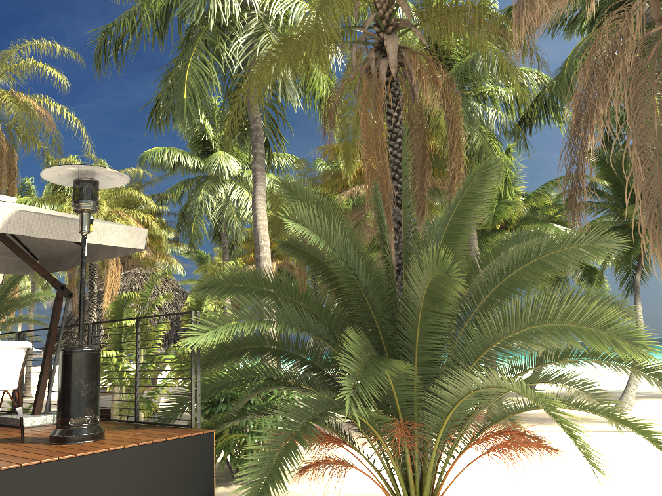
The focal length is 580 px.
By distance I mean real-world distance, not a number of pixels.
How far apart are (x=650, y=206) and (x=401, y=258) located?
388 centimetres

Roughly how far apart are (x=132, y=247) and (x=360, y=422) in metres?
2.97

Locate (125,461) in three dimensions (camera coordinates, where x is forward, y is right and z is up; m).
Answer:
(4.17, -1.46, -1.52)

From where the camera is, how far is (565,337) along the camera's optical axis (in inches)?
198

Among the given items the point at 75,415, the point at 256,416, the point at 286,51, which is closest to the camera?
the point at 75,415

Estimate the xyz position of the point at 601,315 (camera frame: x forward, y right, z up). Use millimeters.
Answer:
(4743, 2202, -548)

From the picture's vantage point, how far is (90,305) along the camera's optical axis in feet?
69.5

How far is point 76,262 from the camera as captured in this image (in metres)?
6.71

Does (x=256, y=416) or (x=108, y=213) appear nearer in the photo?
(x=256, y=416)

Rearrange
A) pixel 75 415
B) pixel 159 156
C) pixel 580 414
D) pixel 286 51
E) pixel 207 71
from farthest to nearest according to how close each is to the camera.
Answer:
1. pixel 159 156
2. pixel 580 414
3. pixel 207 71
4. pixel 286 51
5. pixel 75 415

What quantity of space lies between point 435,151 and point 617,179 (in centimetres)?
1249

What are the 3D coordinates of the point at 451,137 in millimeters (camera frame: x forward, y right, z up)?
(8728, 1817, 1670)

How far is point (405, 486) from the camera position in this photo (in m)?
6.35

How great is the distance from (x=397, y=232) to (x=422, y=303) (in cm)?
366

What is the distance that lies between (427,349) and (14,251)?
439 centimetres

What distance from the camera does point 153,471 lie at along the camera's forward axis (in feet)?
14.2

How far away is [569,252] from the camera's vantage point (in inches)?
221

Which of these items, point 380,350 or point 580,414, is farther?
point 580,414

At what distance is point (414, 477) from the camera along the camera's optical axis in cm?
625

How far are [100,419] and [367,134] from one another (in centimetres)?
512

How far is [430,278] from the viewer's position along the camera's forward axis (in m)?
4.90

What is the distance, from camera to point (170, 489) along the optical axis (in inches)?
174

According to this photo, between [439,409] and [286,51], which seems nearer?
[439,409]
